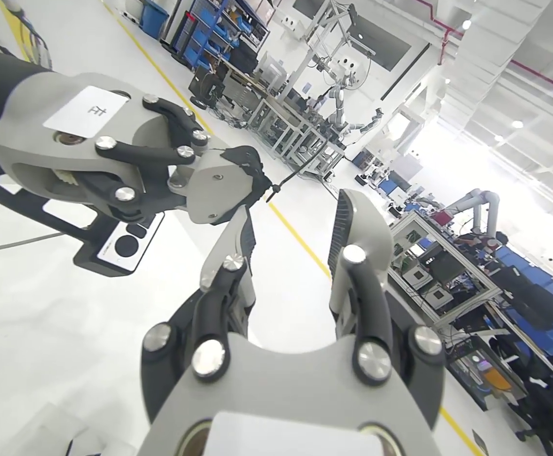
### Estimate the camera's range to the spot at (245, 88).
~365.8cm.

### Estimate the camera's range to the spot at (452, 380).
~229.8cm.

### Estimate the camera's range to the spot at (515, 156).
~463.8cm.

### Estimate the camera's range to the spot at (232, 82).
~351.8cm.

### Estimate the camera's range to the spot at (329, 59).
~376.7cm.

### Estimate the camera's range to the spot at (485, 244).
~269.3cm.

